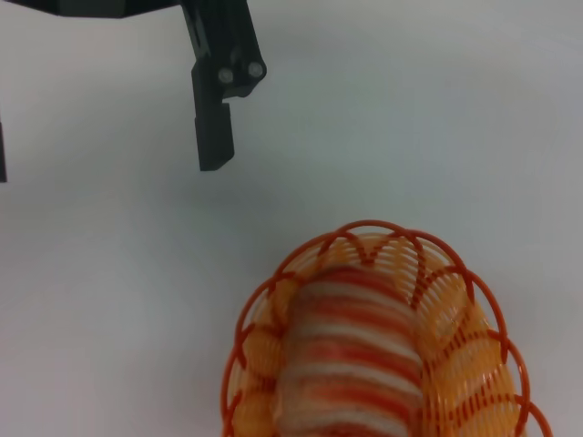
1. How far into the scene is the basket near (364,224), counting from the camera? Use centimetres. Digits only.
31.3
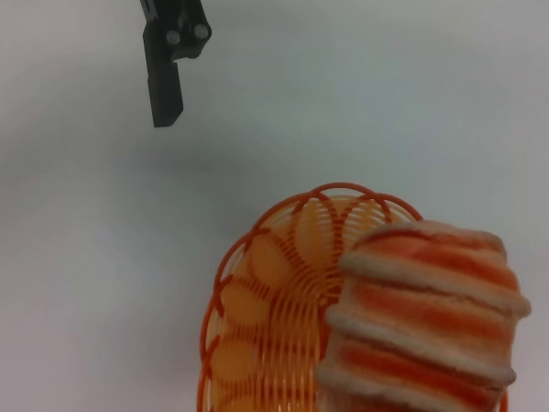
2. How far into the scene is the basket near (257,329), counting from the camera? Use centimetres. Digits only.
27.8
